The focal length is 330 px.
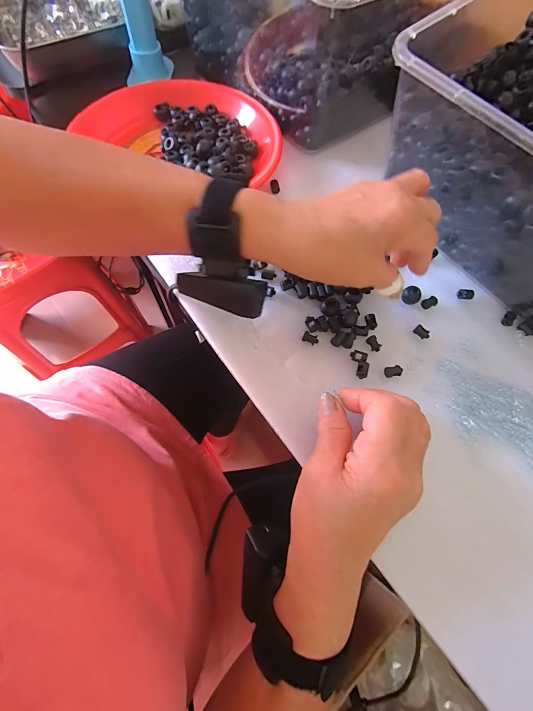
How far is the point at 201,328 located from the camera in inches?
12.06

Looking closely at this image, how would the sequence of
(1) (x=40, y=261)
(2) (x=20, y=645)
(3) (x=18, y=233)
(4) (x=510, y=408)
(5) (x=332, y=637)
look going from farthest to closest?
1. (1) (x=40, y=261)
2. (4) (x=510, y=408)
3. (3) (x=18, y=233)
4. (5) (x=332, y=637)
5. (2) (x=20, y=645)

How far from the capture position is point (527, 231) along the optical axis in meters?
0.264

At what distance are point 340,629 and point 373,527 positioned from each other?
0.222 ft

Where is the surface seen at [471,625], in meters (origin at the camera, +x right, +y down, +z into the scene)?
(0.137, 0.180, 0.223)

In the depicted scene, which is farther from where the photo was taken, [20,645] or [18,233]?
[18,233]

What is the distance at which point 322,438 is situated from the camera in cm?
22.6

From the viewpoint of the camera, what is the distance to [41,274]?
2.295ft

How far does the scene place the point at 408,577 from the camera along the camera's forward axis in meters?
0.234

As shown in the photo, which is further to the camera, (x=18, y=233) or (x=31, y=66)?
(x=31, y=66)

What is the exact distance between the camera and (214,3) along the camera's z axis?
398 mm

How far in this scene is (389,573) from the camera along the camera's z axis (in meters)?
0.235

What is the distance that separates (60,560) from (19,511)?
3.6cm

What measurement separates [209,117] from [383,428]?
0.409 m

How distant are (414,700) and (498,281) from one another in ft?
1.672

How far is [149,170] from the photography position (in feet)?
0.707

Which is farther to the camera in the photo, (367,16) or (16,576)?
(367,16)

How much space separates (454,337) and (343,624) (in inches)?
9.70

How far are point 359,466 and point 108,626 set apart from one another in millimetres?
167

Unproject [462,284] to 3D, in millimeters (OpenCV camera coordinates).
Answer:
(198, -72, 337)

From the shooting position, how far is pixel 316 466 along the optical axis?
0.681 feet

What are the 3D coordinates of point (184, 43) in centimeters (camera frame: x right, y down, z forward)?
(-12.2, -46.4, 49.7)

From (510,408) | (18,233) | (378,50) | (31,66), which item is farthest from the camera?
(31,66)
